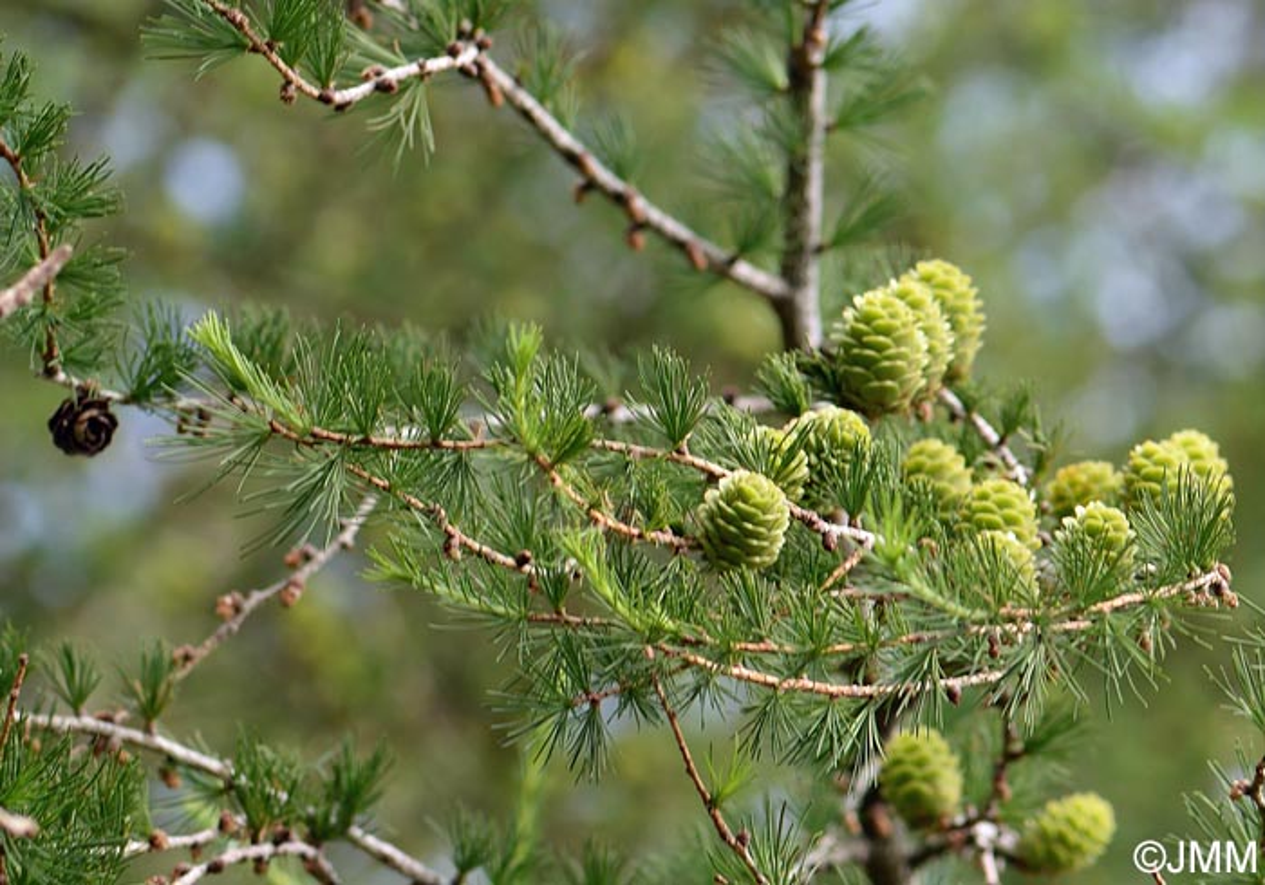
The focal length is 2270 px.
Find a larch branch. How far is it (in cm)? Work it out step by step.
Location: (275, 589)
Edges: (176, 672), (376, 504)
Size in pixels = √((376 − 176)² + (672 − 504)²) = 261 px
True size ≈ 6.2 cm
Distance = focal length × true size / size in pixels = 2270 × 6.2 / 261 = 53.9 cm
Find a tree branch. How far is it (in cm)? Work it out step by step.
Location: (629, 194)
Edges: (477, 71), (777, 302)
Size in pixels = √((777 − 477)² + (302 − 71)²) = 379 px
True size ≈ 10.0 cm
Distance = focal length × true size / size in pixels = 2270 × 10.0 / 379 = 59.9 cm
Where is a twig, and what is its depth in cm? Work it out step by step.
Location: (830, 687)
Edges: (656, 647), (1000, 680)
Size in pixels = √((1000 − 656)² + (680 − 647)²) = 346 px
True size ≈ 6.7 cm
Distance = focal length × true size / size in pixels = 2270 × 6.7 / 346 = 44.0 cm
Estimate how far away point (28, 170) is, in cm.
46.8
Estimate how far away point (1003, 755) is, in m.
0.577
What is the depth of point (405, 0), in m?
0.546
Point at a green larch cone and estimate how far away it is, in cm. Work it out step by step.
Location: (880, 353)
Edges: (875, 289), (884, 412)
Size in pixels = √((884 − 875)² + (412 − 289)²) = 123 px
True size ≈ 2.7 cm
Distance = focal length × true size / size in pixels = 2270 × 2.7 / 123 = 49.8 cm
